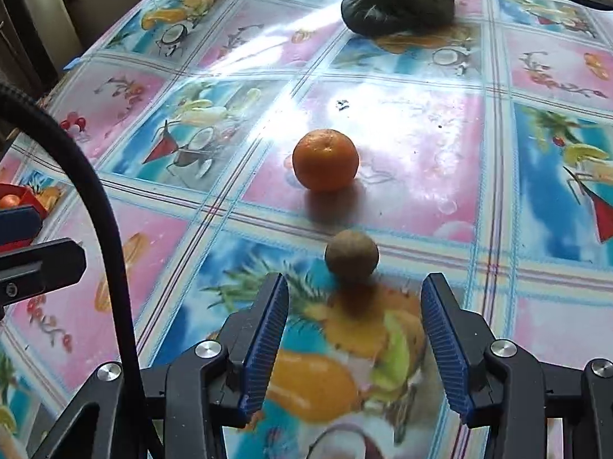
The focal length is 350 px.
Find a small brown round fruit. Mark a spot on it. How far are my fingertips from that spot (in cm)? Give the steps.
Where the fingertips would meet: at (352, 291), depth ~ 12.9 cm
Small brown round fruit: at (351, 253), depth ~ 14.1 cm
Forward = object depth - fingertip depth = 14.1 - 12.9 = 1.2 cm
Right of the fingertips ~ 0.0 cm
Down from the fingertips ~ -1.3 cm
Distance = sqrt(forward**2 + right**2 + down**2) = sqrt(1.2**2 + 0.0**2 + (-1.3)**2) = 1.8 cm
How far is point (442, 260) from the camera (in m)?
0.154
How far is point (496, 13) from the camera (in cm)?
33.8
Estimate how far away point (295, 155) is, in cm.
18.0
